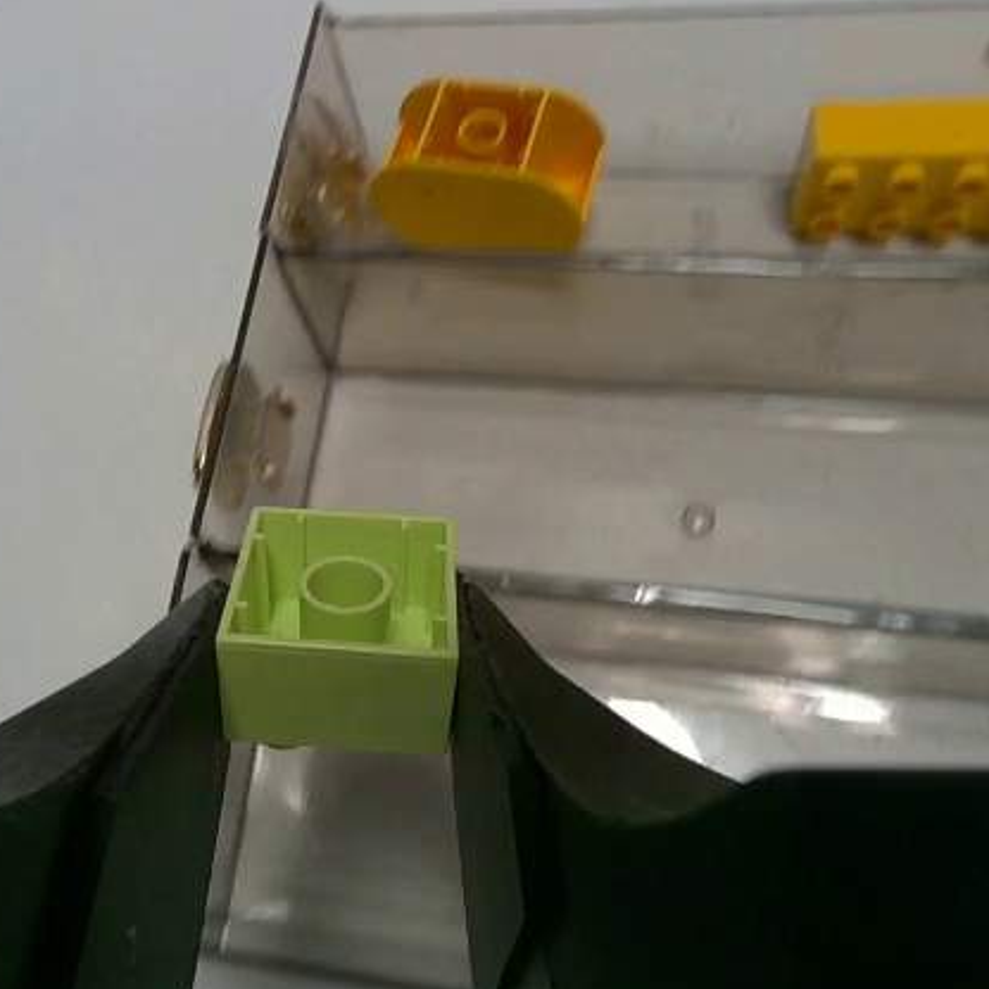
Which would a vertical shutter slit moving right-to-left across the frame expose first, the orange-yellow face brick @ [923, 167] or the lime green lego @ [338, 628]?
the orange-yellow face brick
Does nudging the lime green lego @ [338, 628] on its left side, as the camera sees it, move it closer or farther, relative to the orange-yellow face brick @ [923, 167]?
closer
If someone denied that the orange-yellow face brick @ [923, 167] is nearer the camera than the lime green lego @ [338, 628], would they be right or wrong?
right
